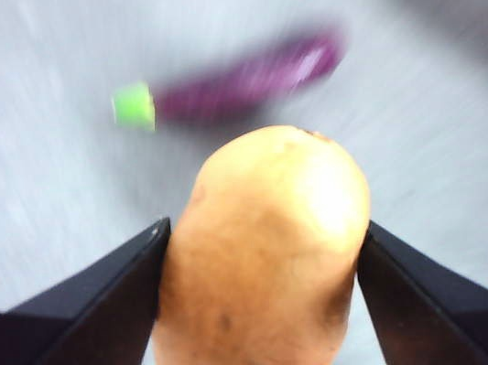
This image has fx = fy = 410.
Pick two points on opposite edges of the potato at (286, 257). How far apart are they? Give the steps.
Actual span: about 4.9 cm
Endpoints: (171, 234), (354, 272)
Span in pixels = sqrt((354 - 171)^2 + (272 - 234)^2) = 187 px
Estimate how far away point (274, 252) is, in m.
0.093
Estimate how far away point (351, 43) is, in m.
0.343
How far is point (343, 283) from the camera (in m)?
0.100
